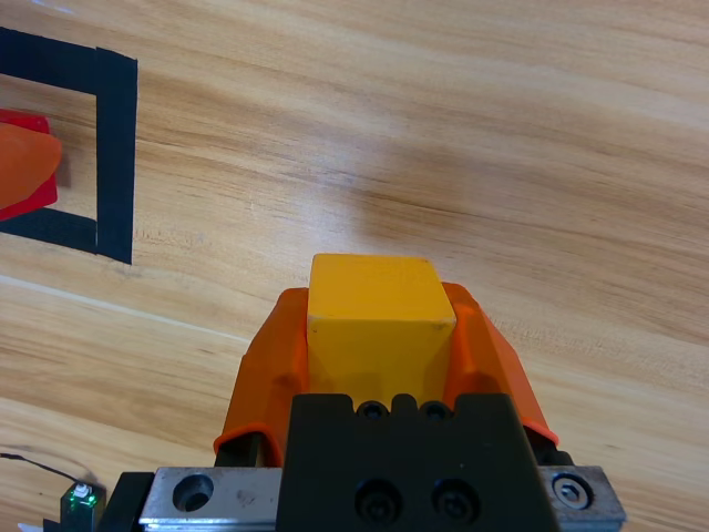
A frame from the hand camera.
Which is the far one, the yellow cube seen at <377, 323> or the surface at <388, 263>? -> the surface at <388, 263>
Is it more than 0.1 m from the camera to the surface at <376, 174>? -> yes
